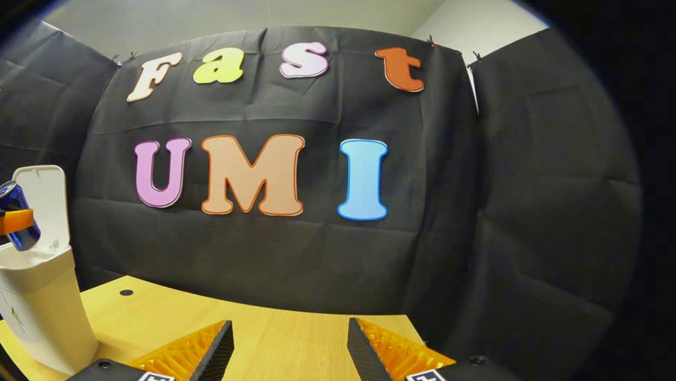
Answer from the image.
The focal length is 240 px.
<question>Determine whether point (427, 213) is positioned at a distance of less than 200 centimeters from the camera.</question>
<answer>yes</answer>
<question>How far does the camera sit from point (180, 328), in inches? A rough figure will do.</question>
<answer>17 inches</answer>
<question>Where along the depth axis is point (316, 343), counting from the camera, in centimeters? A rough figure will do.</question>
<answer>49 centimeters</answer>
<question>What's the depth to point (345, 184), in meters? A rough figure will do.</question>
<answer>0.79 meters</answer>
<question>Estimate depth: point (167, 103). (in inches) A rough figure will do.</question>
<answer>32 inches</answer>
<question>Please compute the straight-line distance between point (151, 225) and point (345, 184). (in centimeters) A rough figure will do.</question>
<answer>75 centimeters</answer>
